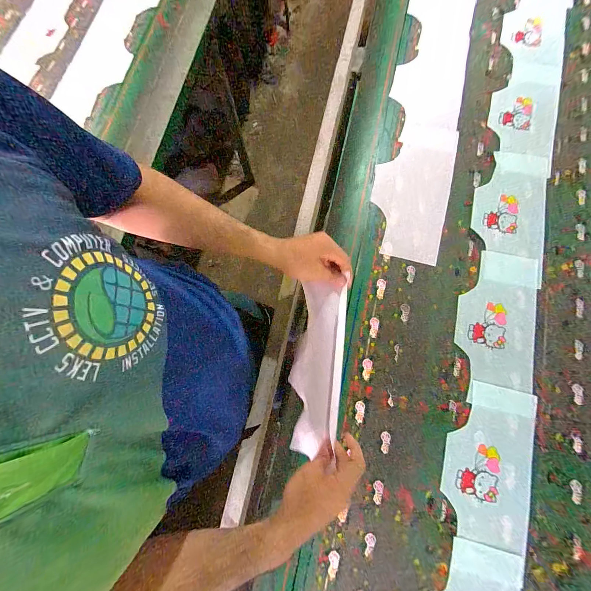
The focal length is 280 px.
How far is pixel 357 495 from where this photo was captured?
0.461 meters

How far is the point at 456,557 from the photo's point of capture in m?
0.444

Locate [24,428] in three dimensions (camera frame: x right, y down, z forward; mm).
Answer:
(-145, 72, 151)

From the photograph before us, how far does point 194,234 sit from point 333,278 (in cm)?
22.5

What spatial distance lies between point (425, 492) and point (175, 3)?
1307mm

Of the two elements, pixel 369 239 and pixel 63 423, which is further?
pixel 369 239

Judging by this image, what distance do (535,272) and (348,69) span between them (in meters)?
0.620

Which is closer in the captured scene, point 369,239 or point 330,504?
point 330,504

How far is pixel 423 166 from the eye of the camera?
23.94 inches

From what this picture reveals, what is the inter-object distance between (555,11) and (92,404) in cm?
122.7

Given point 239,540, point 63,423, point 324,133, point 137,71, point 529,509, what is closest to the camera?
point 63,423

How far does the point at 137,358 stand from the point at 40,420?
0.067 metres

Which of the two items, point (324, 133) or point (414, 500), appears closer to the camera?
point (414, 500)

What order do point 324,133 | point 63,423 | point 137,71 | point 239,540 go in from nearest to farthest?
1. point 63,423
2. point 239,540
3. point 324,133
4. point 137,71

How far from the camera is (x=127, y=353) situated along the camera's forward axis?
20.8 cm

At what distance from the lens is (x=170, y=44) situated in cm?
75.9

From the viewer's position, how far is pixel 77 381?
0.175 m

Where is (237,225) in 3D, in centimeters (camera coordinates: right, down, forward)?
(-8.5, -10.3, 41.0)

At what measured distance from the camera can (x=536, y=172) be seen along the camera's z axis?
0.600 meters

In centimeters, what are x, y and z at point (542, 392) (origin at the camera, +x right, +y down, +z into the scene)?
(44.0, 17.2, 49.9)

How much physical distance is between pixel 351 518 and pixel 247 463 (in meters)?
0.192

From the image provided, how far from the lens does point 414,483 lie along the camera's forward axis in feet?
1.534

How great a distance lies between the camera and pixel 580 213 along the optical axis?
56.6 cm
